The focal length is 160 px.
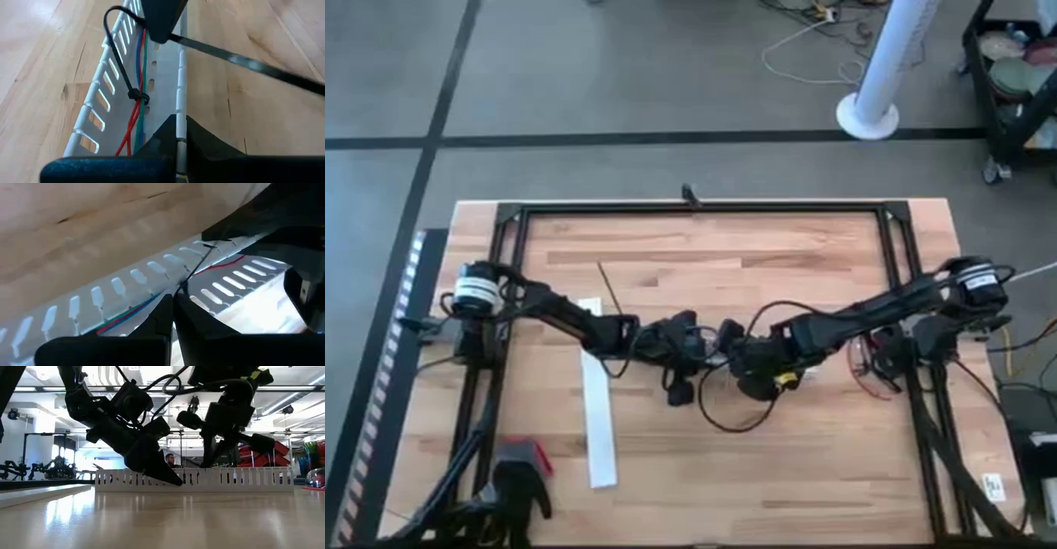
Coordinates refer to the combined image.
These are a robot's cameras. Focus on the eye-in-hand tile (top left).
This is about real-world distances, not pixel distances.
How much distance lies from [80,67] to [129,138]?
88 millimetres

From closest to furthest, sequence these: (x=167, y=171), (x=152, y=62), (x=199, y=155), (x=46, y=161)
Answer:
(x=167, y=171), (x=199, y=155), (x=46, y=161), (x=152, y=62)

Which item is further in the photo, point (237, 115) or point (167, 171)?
point (237, 115)

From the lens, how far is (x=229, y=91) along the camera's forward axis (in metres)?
0.141

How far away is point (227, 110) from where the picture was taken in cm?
13.2

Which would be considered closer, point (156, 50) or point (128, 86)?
point (128, 86)

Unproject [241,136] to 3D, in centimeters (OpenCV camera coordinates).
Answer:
(5.7, 3.2, 12.0)

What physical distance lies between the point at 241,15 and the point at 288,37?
5.8cm

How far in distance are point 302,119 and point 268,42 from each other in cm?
9.1

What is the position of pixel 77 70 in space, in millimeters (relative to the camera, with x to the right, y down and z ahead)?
(-81, -21, 153)

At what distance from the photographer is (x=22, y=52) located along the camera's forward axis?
164 millimetres

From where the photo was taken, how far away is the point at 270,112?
0.131m

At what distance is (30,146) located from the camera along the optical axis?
11.5 cm

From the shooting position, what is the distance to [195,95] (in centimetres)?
13.9

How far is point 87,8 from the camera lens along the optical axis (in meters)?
0.207

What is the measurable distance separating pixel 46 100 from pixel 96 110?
66mm

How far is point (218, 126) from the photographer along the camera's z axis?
0.408 ft
